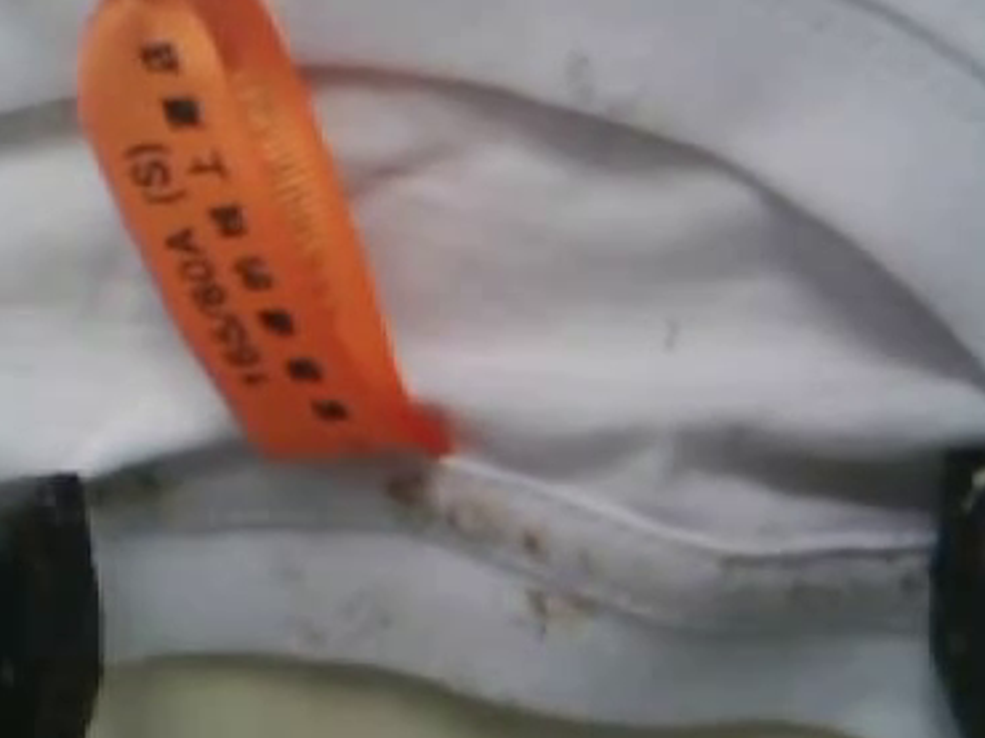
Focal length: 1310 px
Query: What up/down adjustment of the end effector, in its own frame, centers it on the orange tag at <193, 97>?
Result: 5cm up
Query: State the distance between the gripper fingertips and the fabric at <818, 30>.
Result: 5cm
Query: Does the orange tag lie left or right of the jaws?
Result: left
